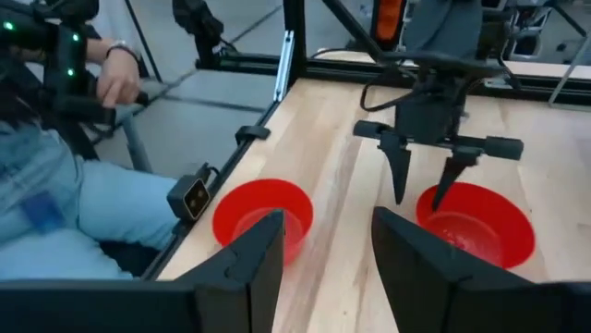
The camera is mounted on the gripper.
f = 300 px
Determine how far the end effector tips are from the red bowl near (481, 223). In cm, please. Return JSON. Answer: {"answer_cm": 33.8}
